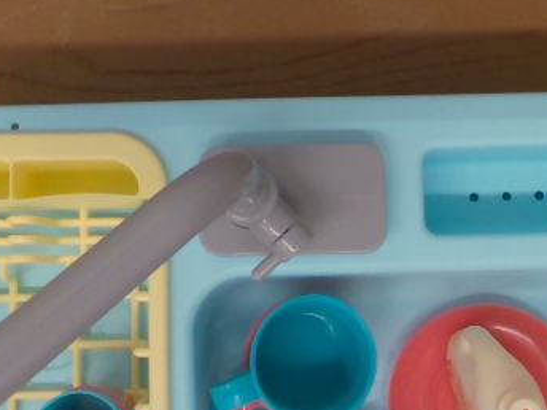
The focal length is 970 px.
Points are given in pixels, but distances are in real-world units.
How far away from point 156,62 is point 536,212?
0.226m

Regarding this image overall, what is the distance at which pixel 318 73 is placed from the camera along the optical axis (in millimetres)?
553

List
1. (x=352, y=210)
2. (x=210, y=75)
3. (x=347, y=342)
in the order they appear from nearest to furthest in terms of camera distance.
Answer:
1. (x=352, y=210)
2. (x=347, y=342)
3. (x=210, y=75)

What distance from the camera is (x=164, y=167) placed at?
1.465ft

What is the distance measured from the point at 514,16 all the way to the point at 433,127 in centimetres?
14.2

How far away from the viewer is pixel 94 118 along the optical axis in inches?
17.71

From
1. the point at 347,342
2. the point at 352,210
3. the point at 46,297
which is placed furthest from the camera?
the point at 347,342

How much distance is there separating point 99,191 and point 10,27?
0.149m

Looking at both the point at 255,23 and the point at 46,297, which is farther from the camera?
the point at 255,23

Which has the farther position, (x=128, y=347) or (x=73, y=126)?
(x=128, y=347)

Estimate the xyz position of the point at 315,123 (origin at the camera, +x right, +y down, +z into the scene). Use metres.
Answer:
(0.020, -0.038, 0.448)

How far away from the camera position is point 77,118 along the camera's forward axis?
17.72 inches

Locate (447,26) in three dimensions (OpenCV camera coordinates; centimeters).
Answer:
(9.9, -10.2, 55.4)

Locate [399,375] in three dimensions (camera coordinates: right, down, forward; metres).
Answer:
(0.064, 0.086, 0.491)

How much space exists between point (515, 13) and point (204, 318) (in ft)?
0.829

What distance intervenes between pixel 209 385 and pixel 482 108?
0.612 feet

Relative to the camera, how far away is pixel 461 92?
1.811 feet

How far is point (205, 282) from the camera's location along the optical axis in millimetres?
444

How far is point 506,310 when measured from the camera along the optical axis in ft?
1.617

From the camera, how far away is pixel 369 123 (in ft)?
1.472

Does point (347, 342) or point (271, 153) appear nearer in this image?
point (271, 153)

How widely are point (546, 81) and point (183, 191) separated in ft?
1.072

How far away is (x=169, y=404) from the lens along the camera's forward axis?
437mm
